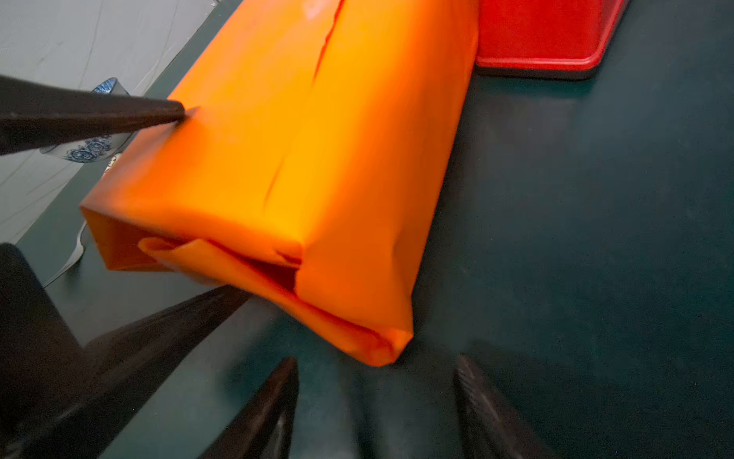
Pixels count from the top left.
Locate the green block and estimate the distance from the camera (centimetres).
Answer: I don't see any green block in this image.
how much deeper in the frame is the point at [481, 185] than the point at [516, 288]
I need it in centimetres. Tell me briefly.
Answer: By about 2.5 cm.
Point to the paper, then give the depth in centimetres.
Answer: [272, 134], 8.4 cm
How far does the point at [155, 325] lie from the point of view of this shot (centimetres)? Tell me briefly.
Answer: The point at [155, 325] sits about 10.2 cm away.
